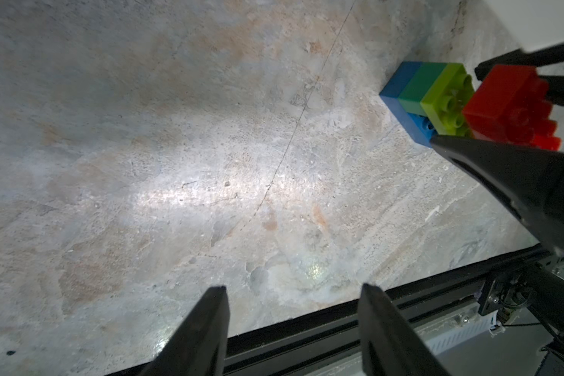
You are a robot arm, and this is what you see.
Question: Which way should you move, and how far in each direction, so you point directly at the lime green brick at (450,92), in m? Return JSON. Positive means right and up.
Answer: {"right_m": 0.104, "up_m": 0.045}

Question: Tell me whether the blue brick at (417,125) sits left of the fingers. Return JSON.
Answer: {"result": false}

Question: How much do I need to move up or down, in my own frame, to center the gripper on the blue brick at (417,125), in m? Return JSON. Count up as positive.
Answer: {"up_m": 0.017}

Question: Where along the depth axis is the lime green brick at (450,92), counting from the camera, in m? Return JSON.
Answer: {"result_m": 0.168}

